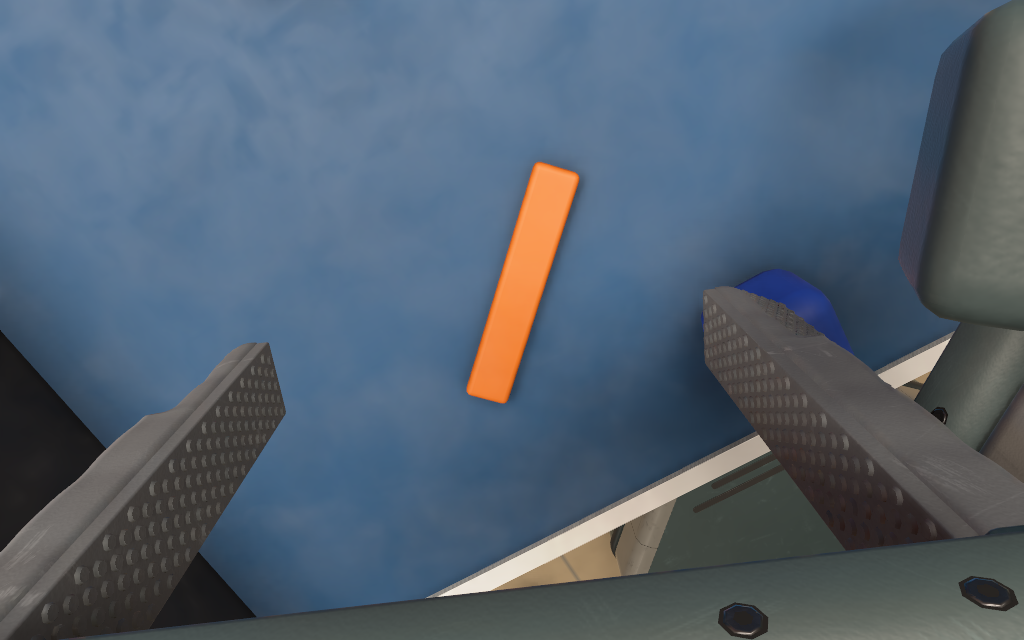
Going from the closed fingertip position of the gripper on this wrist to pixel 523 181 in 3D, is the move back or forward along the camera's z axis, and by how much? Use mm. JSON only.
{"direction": "forward", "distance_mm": 111}

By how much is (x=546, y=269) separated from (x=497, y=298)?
0.027m

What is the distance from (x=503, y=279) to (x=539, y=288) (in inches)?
0.70

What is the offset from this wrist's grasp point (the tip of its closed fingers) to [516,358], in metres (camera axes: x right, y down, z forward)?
(0.009, 0.009, 0.131)

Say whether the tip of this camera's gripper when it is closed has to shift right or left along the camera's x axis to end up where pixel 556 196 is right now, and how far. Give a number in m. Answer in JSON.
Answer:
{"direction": "right", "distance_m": 0.027}

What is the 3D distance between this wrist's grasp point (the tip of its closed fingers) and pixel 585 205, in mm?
138

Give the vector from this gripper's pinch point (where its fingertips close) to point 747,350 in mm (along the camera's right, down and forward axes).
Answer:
(64, -2, -40)

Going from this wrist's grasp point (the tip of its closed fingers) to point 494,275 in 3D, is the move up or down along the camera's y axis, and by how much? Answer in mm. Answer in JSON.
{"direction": "up", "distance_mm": 31}

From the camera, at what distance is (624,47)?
301 millimetres

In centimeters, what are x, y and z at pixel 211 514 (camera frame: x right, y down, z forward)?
(-6.8, 4.4, 15.6)

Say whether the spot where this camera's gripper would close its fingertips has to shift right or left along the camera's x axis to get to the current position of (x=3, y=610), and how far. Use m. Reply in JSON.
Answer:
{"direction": "left", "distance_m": 0.067}

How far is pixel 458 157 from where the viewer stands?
31.4cm

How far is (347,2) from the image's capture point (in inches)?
11.51

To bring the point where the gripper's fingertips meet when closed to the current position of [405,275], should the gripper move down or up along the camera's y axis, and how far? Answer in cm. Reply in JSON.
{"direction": "up", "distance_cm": 3.1}

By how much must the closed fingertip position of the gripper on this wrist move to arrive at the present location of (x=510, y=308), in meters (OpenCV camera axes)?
(0.006, -0.015, 0.122)

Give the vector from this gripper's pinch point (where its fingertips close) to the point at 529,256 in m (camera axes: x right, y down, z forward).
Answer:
(0.015, -0.039, 0.114)

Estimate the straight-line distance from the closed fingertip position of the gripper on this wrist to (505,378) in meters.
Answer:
0.135

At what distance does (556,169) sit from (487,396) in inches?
4.58

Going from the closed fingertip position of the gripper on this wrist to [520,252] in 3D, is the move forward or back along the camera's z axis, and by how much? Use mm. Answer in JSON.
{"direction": "forward", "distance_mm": 113}

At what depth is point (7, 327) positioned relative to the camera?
0.335 m
